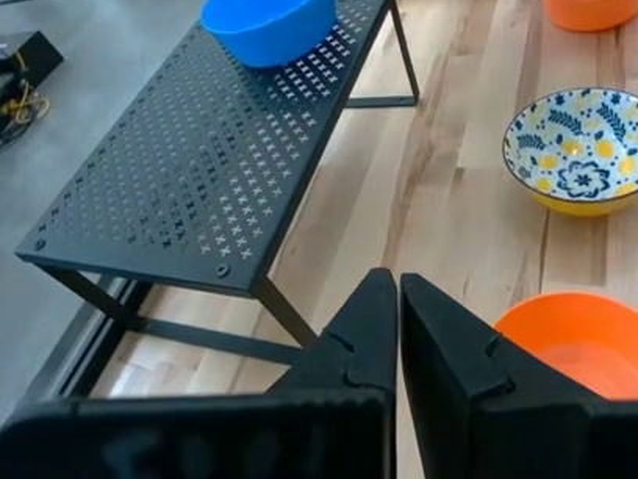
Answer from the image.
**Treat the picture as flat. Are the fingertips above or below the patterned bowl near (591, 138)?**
In the picture, the fingertips are below the patterned bowl near (591, 138).

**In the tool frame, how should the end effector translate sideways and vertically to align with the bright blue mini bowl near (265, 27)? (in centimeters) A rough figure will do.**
Go 8 centimetres left and 5 centimetres up.

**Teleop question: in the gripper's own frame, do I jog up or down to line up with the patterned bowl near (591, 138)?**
Go down.

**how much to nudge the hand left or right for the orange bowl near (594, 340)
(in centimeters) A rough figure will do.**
14 centimetres right or so.

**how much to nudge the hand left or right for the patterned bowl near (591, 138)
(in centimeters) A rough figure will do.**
19 centimetres right or so.

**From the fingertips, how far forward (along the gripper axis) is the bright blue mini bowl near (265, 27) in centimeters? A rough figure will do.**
Still 32 centimetres.

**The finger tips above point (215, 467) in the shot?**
Yes.

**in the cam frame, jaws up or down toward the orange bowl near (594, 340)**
That's a move down.

